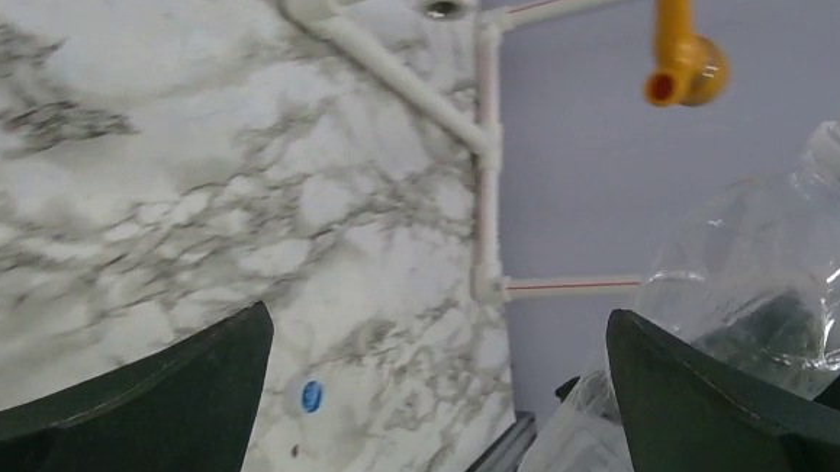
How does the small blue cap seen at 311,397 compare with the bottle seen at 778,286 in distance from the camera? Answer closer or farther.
farther
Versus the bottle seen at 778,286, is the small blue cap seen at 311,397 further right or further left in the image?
left
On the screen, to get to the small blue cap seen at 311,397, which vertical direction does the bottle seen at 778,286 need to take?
down
